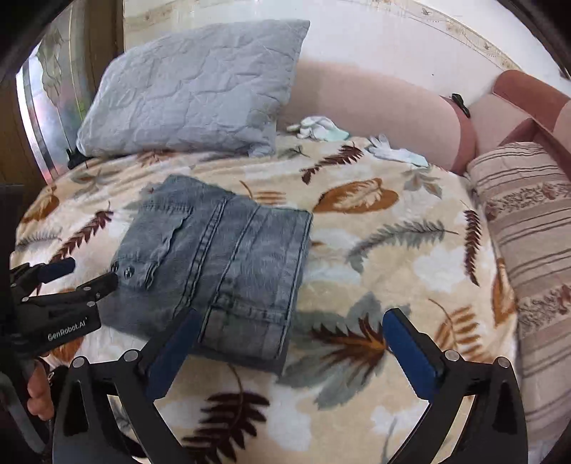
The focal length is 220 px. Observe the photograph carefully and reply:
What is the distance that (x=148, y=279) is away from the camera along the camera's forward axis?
17.7 centimetres

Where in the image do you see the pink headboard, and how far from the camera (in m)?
(375, 104), 0.489 m

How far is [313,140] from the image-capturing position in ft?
1.646

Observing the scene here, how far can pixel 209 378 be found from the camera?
0.573 feet

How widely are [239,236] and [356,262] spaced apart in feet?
0.503

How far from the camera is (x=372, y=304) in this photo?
24.2 cm

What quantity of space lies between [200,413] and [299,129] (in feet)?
2.029

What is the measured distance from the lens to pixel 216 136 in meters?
0.386

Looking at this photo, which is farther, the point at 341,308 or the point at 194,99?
the point at 194,99

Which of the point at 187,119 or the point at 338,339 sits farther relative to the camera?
the point at 187,119

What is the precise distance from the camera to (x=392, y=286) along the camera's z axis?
0.856ft

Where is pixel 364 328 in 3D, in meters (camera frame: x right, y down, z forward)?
(0.083, 0.093, 0.221)

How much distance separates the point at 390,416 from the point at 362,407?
0.117 ft

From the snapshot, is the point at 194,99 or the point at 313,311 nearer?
the point at 313,311

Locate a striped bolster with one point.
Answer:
[528,228]

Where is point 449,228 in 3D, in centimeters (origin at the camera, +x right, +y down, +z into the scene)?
(30.7, -3.0, 34.0)

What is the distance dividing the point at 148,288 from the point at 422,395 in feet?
0.720

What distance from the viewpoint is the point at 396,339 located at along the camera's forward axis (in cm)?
9.1

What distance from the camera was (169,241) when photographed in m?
0.203
